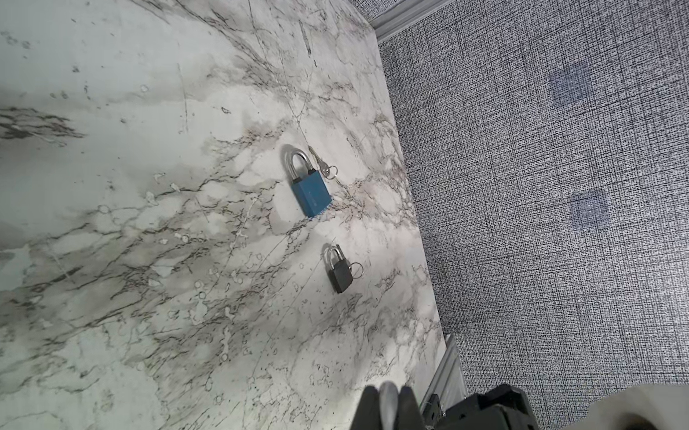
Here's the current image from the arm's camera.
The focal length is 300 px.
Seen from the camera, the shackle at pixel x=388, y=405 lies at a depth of 3 inches.
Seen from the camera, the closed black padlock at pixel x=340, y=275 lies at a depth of 14 inches.
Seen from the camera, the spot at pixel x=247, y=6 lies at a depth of 14 inches.
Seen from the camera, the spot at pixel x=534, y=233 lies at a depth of 23 inches.
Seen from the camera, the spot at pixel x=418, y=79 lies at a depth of 28 inches.
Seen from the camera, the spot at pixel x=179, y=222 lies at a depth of 9 inches.
